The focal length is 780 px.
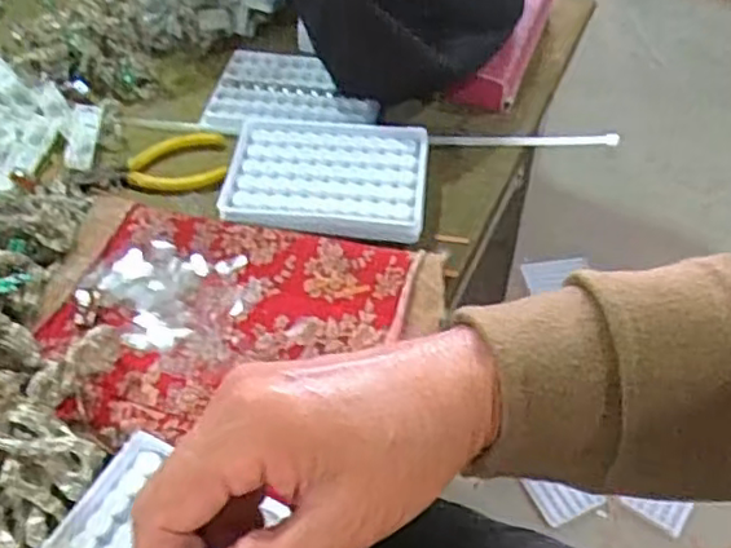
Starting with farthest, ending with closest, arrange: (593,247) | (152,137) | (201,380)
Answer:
(593,247)
(152,137)
(201,380)

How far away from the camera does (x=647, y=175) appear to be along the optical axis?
160.8 cm

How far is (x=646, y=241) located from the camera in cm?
164.9

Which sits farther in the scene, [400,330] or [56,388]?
[400,330]

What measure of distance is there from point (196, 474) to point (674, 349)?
16.4 cm

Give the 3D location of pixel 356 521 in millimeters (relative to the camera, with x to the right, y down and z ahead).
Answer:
(-3, 77, 241)

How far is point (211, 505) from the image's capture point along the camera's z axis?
0.775ft

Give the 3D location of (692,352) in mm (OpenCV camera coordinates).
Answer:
(112, 27, 267)

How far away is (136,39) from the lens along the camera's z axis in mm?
617

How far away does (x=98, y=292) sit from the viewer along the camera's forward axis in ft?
1.499

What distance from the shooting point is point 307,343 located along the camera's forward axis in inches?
17.18

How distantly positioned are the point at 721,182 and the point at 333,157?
1.283 m

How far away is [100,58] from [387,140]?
0.242 meters

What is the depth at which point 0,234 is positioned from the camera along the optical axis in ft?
1.574

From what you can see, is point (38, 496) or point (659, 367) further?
point (38, 496)

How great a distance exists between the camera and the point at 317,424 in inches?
9.46

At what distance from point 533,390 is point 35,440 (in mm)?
254

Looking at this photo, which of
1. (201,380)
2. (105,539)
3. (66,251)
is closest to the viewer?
(105,539)

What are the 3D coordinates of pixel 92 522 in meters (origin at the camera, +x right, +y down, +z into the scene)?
(-0.126, 0.115, 0.359)

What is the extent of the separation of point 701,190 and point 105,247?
1393mm

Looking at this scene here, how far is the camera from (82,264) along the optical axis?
0.477m

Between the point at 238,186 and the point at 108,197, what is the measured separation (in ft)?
0.289

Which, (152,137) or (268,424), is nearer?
(268,424)
